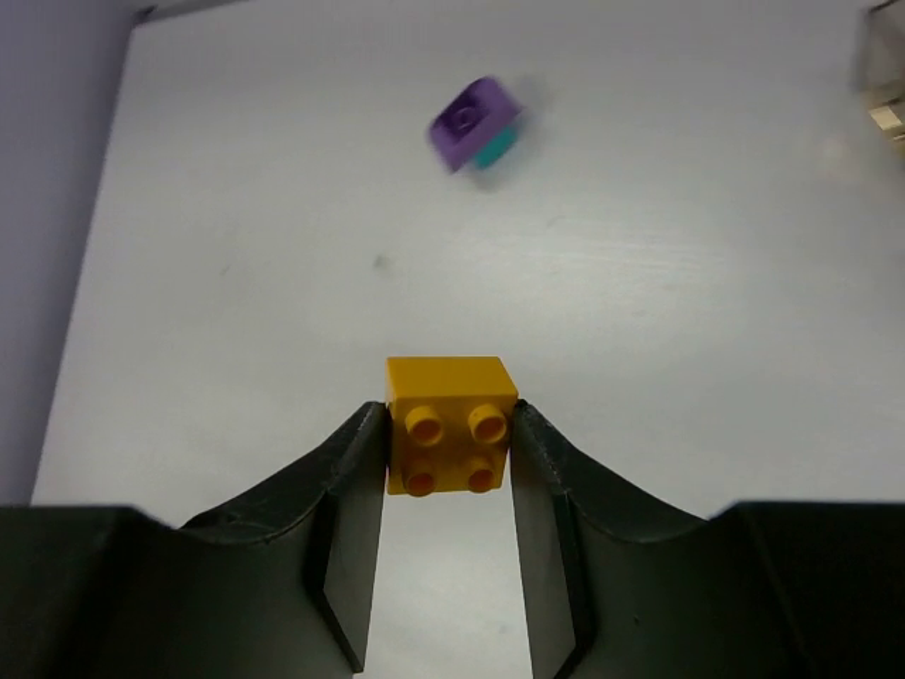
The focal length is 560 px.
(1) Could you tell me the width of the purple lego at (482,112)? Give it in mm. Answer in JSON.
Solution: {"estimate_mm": 40}
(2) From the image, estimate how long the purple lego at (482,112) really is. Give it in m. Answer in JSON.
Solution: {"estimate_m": 0.058}
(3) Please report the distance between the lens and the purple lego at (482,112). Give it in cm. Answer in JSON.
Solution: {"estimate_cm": 36.5}
